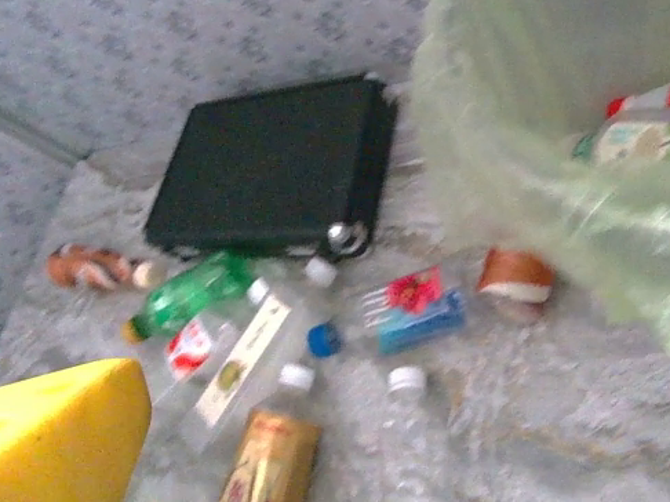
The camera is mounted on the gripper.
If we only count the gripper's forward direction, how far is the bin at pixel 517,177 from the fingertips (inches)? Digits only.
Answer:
4.6
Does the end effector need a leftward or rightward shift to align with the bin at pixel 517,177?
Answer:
right
